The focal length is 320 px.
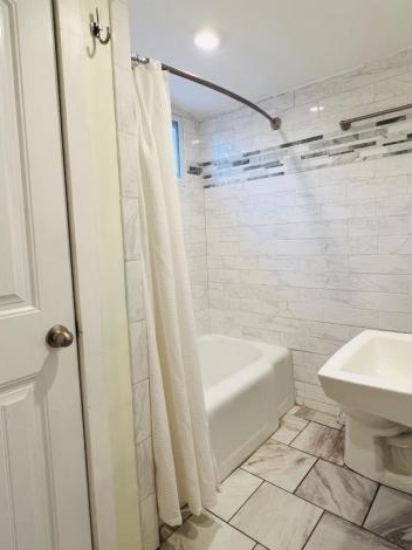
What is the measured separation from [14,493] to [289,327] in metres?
1.79

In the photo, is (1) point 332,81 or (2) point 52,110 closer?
(2) point 52,110

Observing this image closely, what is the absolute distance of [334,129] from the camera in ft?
6.46

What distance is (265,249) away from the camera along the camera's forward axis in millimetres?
2357

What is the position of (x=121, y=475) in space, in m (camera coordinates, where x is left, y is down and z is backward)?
(0.29, 0.69, -1.16)

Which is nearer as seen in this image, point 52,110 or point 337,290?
point 52,110

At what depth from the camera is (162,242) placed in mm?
1230

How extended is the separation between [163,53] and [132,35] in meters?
0.20

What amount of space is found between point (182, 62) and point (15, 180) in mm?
1368

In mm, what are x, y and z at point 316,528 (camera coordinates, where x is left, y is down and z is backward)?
(-459, 1042, -1390)

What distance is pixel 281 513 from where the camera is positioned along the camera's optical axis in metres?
1.48

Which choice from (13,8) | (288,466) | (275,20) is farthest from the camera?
(288,466)

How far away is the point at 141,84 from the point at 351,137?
1.35 meters

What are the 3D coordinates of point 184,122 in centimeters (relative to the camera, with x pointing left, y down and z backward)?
(17, -122, -251)

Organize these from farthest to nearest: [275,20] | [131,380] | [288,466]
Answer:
[288,466]
[275,20]
[131,380]

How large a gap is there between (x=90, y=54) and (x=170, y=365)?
110 cm

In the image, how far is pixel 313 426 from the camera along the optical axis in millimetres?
2109

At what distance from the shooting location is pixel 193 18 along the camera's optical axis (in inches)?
55.7

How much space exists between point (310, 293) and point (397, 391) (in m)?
1.32

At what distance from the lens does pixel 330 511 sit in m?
1.47

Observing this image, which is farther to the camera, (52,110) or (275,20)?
(275,20)

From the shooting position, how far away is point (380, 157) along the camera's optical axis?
1825mm

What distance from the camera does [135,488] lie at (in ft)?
3.98
